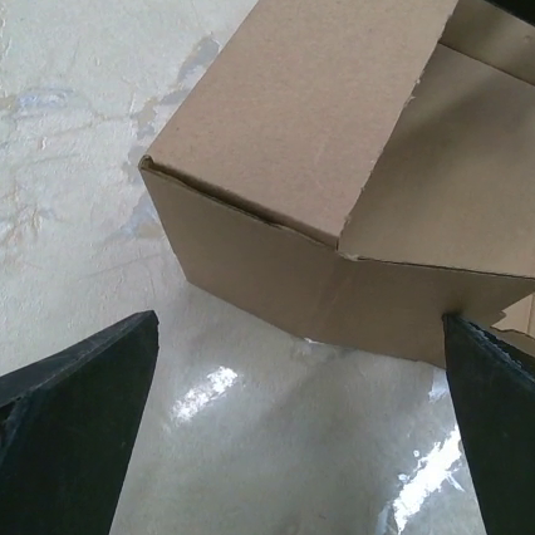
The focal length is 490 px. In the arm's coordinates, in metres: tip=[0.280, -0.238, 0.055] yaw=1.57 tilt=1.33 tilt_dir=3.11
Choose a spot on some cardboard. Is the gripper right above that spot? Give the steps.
Cardboard: at (428, 229)
Where the gripper would land: (299, 326)
Offset right in the picture ≈ 0.063 m
Offset up in the picture ≈ 0.064 m
Picture right, in the arm's axes = (cos(yaw), sin(yaw)) = (cos(1.57), sin(1.57)) = (0.001, 1.000)
Picture up, in the arm's axes = (-sin(yaw), cos(yaw)) = (-1.000, 0.001)
Move = offset right × picture right + offset up × picture up = 0.063 × (0.001, 1.000) + 0.064 × (-1.000, 0.001) = (-0.064, 0.063) m
Goal = tip + move = (0.280, -0.238) + (-0.064, 0.063) = (0.216, -0.175) m
Length of the move = √((-0.064)² + 0.063²) = 0.090 m
Lined up (within 0.02 m)? 0.090 ≥ 0.02, so no
